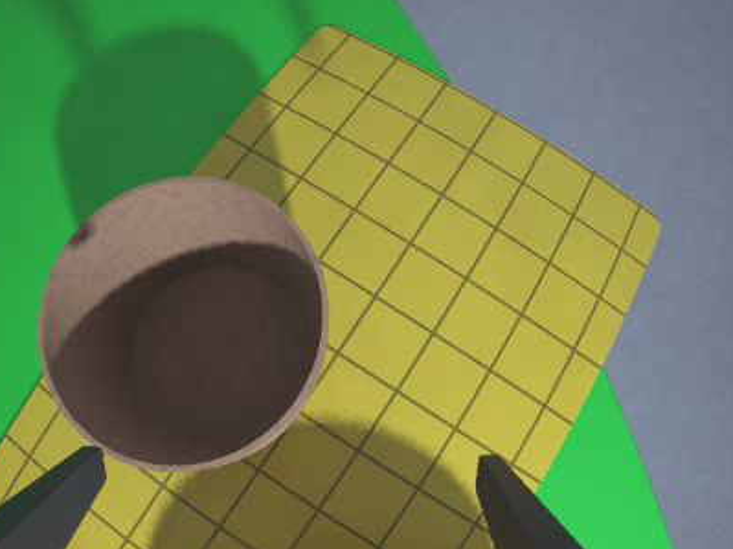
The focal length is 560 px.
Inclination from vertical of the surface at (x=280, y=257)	5 deg
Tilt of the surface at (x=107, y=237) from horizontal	88 deg
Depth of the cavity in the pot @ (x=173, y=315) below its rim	8 cm
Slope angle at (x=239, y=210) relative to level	88 deg
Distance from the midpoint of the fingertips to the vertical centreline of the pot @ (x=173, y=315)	7 cm
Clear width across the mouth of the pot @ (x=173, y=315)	11 cm
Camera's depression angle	72 deg
